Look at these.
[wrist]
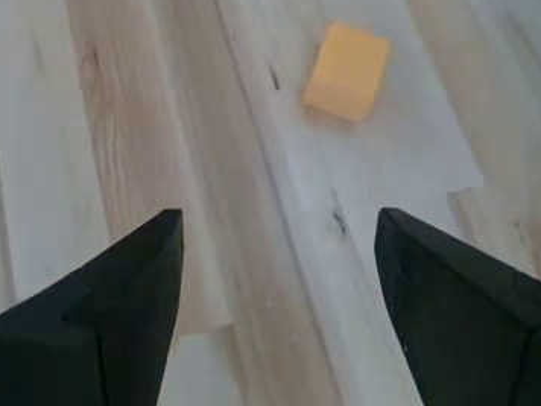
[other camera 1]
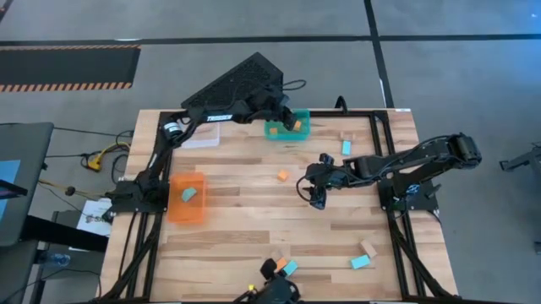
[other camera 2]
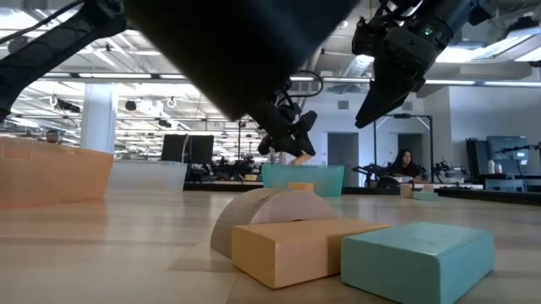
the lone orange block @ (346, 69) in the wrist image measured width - 3.0 cm
